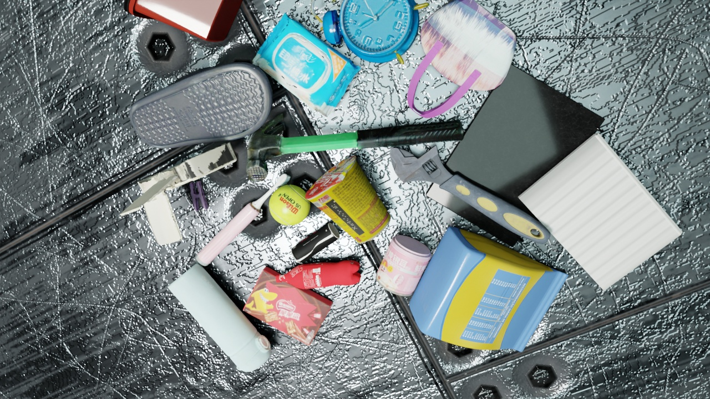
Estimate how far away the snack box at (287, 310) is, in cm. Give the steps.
Endpoints: (254, 287), (322, 324)
Physical span ≈ 13.4 cm
Span in pixels = √((322 − 254)² + (324 − 287)²) = 77 px
Focal length ≈ 510 px
Depth = focal length × physical span ÷ span in pixels = 510 × 13.4 ÷ 77 = 88.8 cm
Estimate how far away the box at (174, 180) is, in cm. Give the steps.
Endpoints: (229, 142), (158, 243)
Physical span ≈ 18.6 cm
Span in pixels = √((229 − 158)² + (243 − 142)²) = 123 px
Depth = focal length × physical span ÷ span in pixels = 510 × 18.6 ÷ 123 = 77.1 cm
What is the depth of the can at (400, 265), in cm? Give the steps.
Endpoints: (415, 239), (391, 293)
Physical span ≈ 9.4 cm
Span in pixels = √((415 − 391)² + (293 − 239)²) = 59 px
Depth = focal length × physical span ÷ span in pixels = 510 × 9.4 ÷ 59 = 81.3 cm
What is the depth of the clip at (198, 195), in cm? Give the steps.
Endpoints: (190, 182), (198, 211)
Physical span ≈ 5.1 cm
Span in pixels = √((198 − 190)² + (211 − 182)²) = 30 px
Depth = focal length × physical span ÷ span in pixels = 510 × 5.1 ÷ 30 = 86.7 cm
